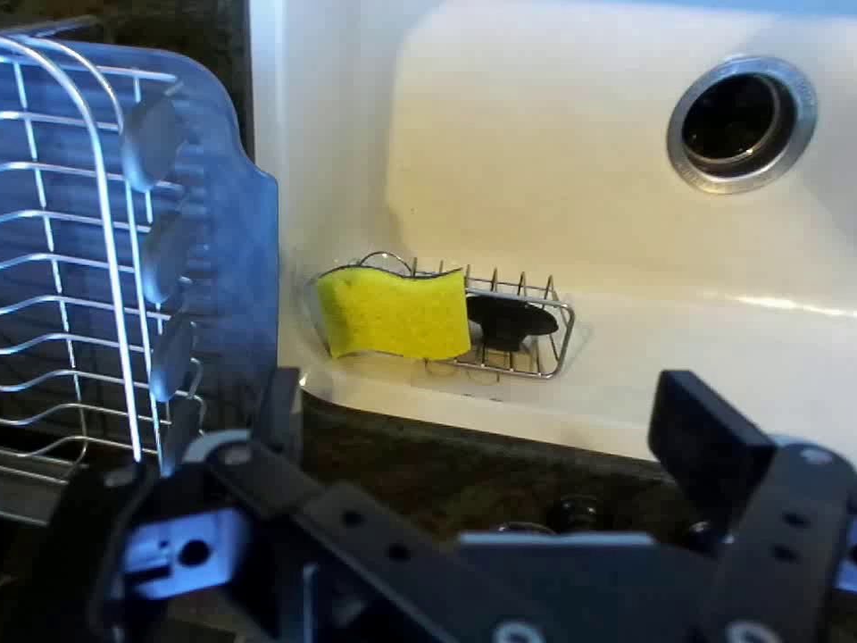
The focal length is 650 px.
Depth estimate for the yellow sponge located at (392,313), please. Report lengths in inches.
20.1 inches
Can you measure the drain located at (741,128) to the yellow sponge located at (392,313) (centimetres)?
35.0 centimetres
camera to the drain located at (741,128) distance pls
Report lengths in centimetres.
56.7 centimetres
